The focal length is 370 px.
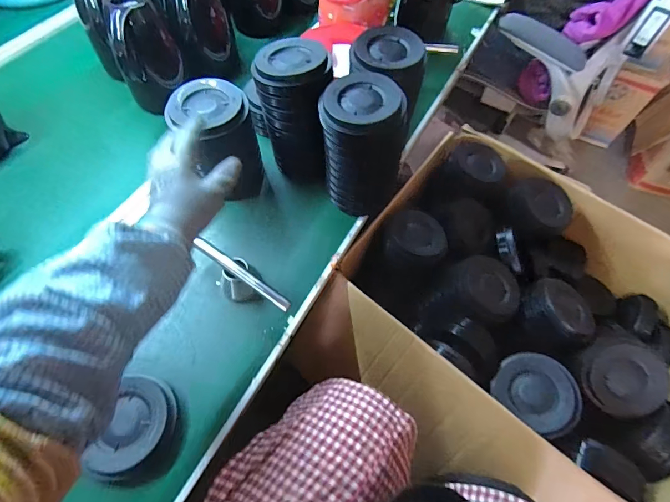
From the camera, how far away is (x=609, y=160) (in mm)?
1768

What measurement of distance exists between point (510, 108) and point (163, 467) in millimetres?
1376

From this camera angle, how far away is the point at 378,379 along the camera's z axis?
62.5 cm

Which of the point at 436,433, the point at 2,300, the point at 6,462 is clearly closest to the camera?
the point at 6,462

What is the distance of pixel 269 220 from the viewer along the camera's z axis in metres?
0.642

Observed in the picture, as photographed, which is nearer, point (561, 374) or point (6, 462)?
point (6, 462)

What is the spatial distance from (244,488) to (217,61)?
774mm

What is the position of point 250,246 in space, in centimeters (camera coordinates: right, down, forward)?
(-13.9, -0.7, 60.9)

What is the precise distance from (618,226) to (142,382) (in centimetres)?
94.7

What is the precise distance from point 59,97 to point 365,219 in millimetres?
684

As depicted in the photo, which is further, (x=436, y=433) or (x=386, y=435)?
(x=436, y=433)

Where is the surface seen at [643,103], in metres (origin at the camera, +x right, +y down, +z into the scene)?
(1.319, -0.633, 1.577)

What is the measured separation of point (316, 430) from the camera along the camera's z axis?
1.367ft

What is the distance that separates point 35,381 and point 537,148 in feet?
6.479

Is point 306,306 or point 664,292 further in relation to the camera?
point 664,292

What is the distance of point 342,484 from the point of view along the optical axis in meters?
0.381

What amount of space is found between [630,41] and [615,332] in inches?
29.13

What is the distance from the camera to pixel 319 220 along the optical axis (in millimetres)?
643

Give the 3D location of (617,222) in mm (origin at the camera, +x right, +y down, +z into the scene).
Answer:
(609, -62, 795)

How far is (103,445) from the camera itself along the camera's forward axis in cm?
45.1

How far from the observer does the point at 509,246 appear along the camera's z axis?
69.5 cm

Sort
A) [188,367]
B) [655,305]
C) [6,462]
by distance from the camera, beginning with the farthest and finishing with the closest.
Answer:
[655,305], [188,367], [6,462]

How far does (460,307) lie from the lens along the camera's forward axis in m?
0.655
